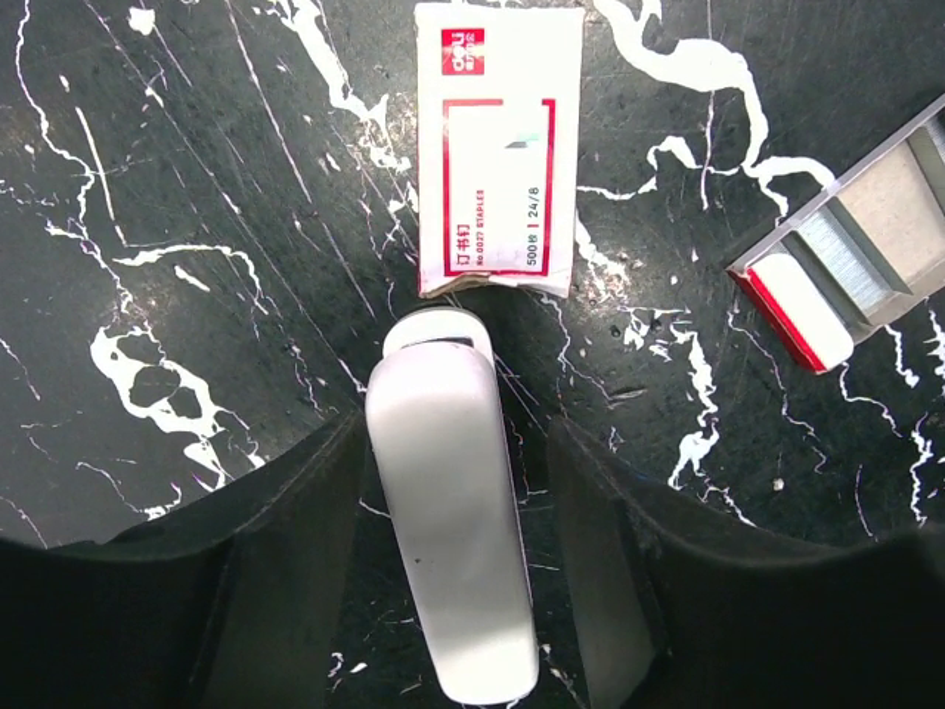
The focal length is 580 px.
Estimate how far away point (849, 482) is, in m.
0.176
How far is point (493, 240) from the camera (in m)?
0.146
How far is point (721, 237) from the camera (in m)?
0.155
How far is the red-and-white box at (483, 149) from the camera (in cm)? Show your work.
Real size ≈ 3.8 cm
Edges: (420, 149), (576, 149)
Size in the image = 576 - 420 = 156 px
Distance from the camera = focal length · real size / size in the image = 580 · 3.8 / 156 = 14.1 cm
